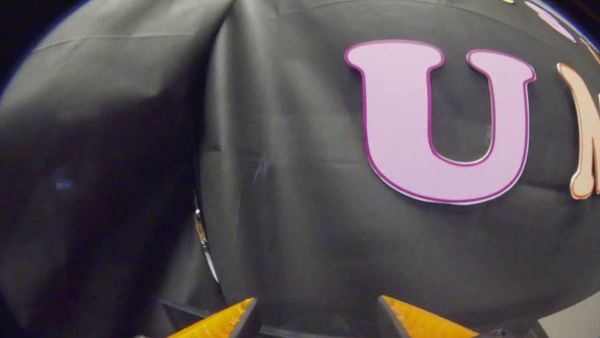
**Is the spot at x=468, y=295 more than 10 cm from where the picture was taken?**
yes

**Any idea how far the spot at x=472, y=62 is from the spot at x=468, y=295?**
46.9 cm

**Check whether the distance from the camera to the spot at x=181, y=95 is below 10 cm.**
no

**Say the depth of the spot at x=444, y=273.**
30.1 cm

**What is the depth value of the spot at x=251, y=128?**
34.9 cm

